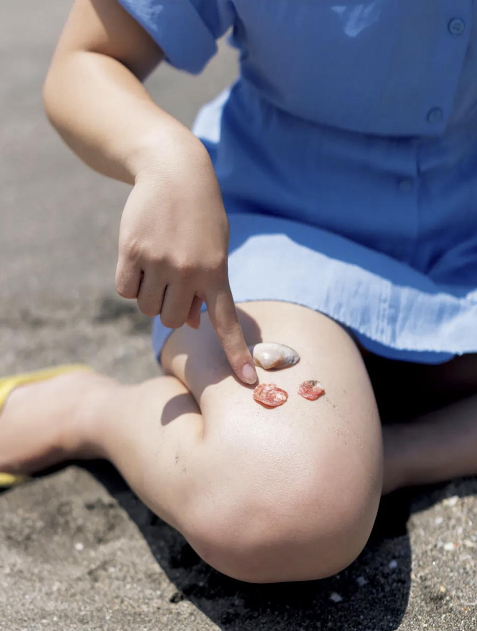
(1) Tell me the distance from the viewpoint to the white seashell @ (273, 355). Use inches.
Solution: Measured from the camera, the white seashell @ (273, 355) is 29.9 inches away.
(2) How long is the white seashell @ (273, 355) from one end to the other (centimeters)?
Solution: The longest measurement of the white seashell @ (273, 355) is around 3.3 centimeters.
